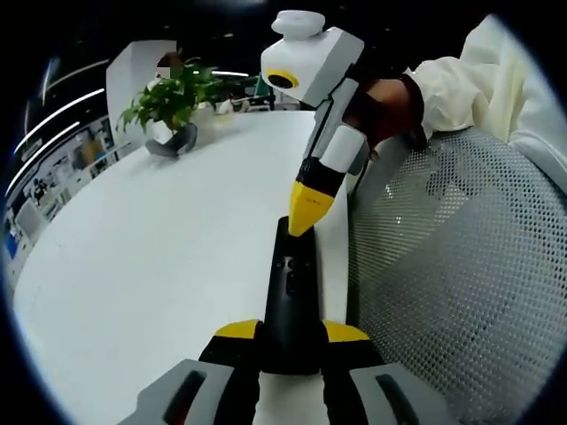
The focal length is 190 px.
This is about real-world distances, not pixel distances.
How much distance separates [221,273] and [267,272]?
0.04 metres

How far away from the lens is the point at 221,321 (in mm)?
123

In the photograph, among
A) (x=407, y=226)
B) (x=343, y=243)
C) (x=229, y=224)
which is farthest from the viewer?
(x=229, y=224)

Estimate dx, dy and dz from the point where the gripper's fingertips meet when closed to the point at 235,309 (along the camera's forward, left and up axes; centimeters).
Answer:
(0.8, 4.3, -1.4)

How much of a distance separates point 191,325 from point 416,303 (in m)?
0.17

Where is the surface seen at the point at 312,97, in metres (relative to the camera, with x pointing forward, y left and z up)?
(0.139, -0.017, 0.116)

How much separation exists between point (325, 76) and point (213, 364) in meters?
0.18

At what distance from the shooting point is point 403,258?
0.454 ft

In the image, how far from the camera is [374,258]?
0.547ft

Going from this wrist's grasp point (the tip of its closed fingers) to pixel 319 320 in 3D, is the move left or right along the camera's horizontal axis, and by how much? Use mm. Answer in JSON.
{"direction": "right", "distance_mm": 21}

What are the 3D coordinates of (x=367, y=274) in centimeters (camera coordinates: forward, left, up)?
(16.4, -7.0, -4.4)

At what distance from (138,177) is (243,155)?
30.5cm

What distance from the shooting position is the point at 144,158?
0.52 m

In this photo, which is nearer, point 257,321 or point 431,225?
point 257,321

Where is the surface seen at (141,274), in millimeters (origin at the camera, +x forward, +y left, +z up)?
(149, 166, -51)

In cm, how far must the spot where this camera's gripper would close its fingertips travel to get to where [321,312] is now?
2.7

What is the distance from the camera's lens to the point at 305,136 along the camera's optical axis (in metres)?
0.52

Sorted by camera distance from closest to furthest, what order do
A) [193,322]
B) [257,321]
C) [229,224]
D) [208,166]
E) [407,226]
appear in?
[257,321], [193,322], [407,226], [229,224], [208,166]

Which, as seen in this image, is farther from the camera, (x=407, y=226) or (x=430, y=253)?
(x=407, y=226)

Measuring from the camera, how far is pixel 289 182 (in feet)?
0.94

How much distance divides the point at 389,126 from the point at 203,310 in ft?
0.71

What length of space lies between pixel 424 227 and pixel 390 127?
0.09 meters

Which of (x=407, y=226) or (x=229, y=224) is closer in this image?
(x=407, y=226)

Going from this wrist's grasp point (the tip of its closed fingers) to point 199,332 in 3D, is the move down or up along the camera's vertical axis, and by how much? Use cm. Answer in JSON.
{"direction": "down", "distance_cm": 3.0}

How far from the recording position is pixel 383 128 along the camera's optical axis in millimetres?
127

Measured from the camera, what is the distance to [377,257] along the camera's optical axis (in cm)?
16.5

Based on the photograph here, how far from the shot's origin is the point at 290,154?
39.1 cm
